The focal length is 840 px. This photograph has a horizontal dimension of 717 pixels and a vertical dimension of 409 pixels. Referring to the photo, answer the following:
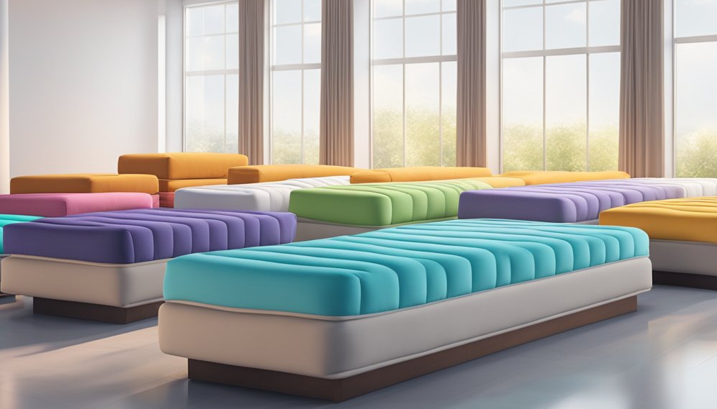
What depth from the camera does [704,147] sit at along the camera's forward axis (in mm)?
16172

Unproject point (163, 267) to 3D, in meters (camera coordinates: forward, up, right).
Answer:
(3.94, -0.30, -0.91)

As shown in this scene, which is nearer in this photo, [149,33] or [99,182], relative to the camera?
[99,182]

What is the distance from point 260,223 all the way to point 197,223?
0.40 m

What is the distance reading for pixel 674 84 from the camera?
10280 millimetres

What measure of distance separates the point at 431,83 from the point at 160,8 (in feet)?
32.2

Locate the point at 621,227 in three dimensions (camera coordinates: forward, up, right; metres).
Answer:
(4.00, -0.11, 1.26)

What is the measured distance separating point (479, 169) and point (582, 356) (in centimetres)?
628

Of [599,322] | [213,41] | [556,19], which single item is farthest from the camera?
[556,19]

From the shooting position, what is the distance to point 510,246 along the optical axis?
3216 millimetres

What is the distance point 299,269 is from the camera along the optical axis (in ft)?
8.53

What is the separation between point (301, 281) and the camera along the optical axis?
2.55 meters

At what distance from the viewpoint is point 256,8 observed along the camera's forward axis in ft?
43.5

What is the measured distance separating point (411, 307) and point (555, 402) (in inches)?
20.8

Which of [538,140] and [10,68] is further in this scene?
[538,140]

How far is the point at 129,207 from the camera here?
671 centimetres

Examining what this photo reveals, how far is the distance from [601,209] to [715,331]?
2375 millimetres

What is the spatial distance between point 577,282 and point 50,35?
10751 mm

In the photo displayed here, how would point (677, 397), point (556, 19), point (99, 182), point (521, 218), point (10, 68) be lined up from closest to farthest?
point (677, 397)
point (521, 218)
point (99, 182)
point (10, 68)
point (556, 19)

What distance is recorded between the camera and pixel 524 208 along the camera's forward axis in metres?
5.54

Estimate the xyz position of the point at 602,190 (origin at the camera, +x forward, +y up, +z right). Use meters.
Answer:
(6.15, 0.10, 1.79)

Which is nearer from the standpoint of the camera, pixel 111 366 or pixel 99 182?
pixel 111 366

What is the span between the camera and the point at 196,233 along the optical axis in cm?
411
